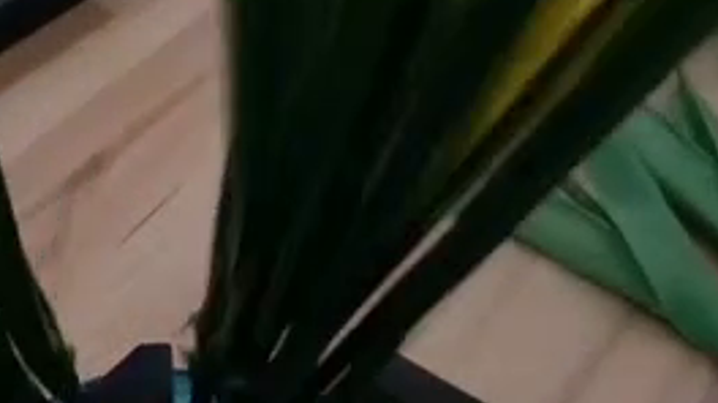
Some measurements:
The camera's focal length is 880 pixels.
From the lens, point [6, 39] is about 304 millimeters away.
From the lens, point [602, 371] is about 253 millimeters away.
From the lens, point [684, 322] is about 266 millimeters away.
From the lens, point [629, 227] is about 280 millimeters away.
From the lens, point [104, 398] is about 84 millimeters away.
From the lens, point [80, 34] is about 318 millimeters away.
